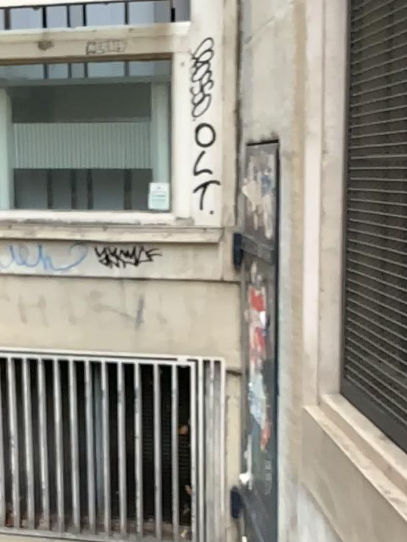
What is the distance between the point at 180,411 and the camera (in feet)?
10.7

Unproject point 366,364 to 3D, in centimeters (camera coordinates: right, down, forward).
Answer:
(29, 17, 198)

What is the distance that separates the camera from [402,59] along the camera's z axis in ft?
5.84

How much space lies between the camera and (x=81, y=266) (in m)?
3.30

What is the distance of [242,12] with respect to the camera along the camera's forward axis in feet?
8.99

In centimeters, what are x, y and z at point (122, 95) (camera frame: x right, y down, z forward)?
(-24, -52, 333)

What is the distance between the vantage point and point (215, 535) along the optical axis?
330 cm

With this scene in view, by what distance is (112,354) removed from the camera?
3.29m

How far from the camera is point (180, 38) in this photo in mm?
3131

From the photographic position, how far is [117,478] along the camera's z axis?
132 inches

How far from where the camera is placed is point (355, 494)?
68.9 inches
